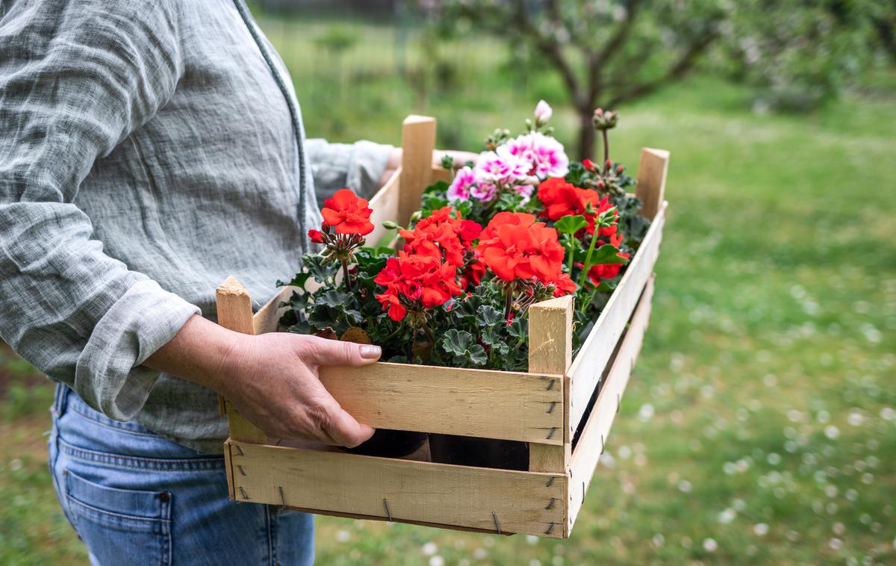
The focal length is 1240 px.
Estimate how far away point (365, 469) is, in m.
1.127
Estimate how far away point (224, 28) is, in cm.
115.5
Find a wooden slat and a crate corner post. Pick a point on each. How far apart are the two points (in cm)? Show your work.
Wooden slat: pixel (399, 489), depth ≈ 112.4 cm
Crate corner post: pixel (243, 325), depth ≈ 107.9 cm
Difference across the image ≈ 20.0 cm
Depth difference = 112.4 − 107.9 = 4.5 cm
Straight-line distance = √(difference across the image² + depth difference²) = √(20.0² + 4.5²) = 20.5 cm
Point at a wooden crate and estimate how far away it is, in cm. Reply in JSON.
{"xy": [461, 399], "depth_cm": 107.2}
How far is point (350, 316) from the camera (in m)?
1.149
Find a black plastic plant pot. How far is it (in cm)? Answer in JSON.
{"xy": [478, 452], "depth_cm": 115.3}
